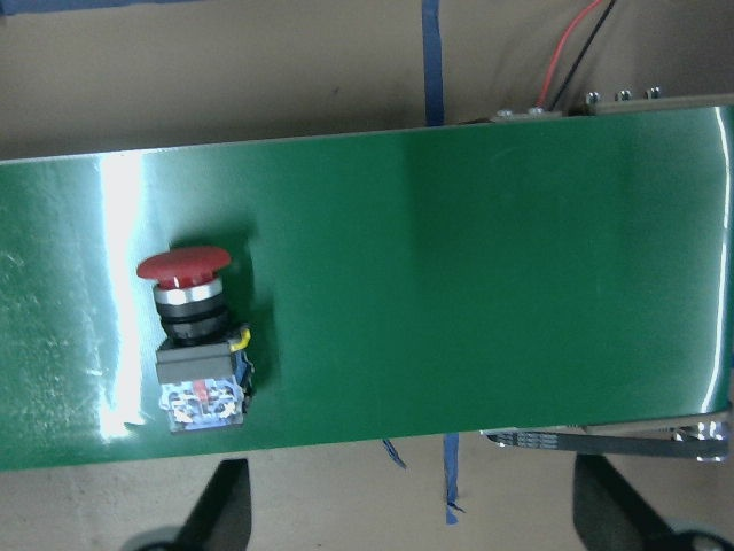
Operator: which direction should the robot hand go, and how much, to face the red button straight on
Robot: Left: 9cm; up: 5cm.
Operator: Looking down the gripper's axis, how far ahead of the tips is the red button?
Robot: 7cm.
